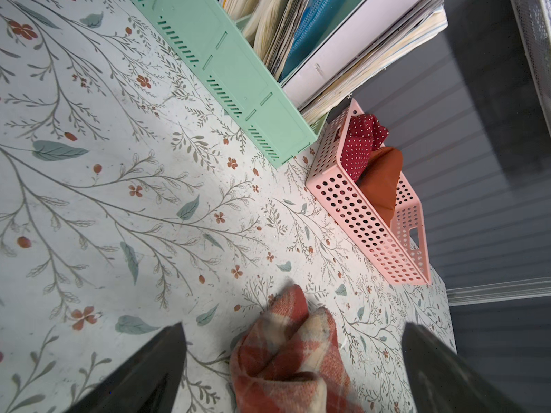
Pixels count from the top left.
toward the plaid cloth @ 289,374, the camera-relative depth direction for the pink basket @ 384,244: closer
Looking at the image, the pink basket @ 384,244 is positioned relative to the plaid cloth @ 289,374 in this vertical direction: up.
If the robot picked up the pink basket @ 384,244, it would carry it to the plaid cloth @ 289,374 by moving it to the left in the frame.
